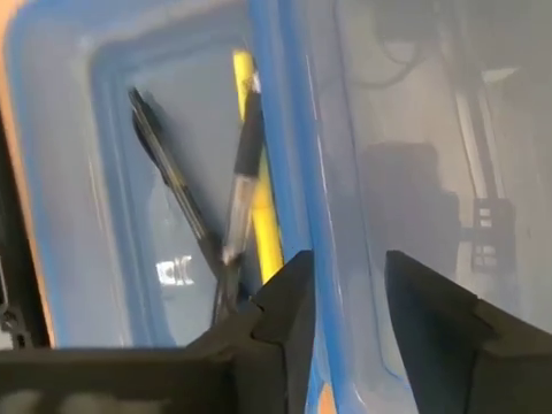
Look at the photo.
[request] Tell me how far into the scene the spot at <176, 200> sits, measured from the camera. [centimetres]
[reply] Depth: 21.3 cm.
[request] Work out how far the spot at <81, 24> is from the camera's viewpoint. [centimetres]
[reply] 20.2 cm.
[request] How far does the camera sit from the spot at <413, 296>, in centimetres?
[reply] It's about 7.8 cm away.
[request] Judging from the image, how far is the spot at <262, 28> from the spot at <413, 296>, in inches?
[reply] Estimated: 5.5 in.
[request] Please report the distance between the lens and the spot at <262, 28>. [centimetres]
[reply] Roughly 16.8 cm.
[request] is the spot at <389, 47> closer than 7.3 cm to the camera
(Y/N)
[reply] N.
